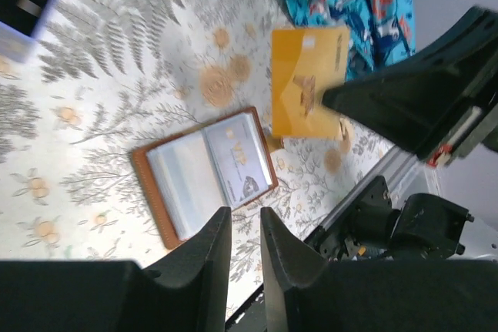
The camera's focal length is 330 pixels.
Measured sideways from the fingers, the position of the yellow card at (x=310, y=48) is 0.04m right.
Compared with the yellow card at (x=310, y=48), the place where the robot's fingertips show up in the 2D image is lower.
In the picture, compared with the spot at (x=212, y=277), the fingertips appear higher.
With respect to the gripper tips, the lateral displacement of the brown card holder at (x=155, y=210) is 0.09m left.
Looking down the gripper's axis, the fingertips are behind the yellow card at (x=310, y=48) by 0.14m.
